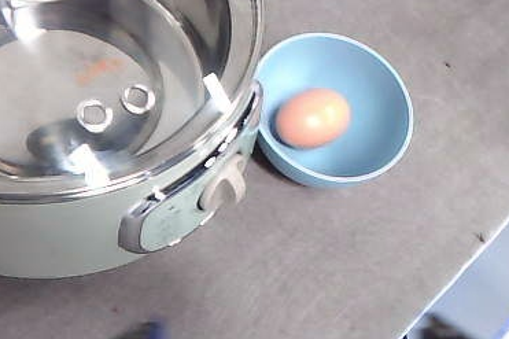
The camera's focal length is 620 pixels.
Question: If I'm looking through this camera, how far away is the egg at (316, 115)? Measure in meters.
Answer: 0.449 meters

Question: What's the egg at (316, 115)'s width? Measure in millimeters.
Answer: 56 millimeters

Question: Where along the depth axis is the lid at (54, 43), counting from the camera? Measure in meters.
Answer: 0.427 meters

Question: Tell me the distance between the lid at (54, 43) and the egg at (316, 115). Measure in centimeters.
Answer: 18.7 centimeters

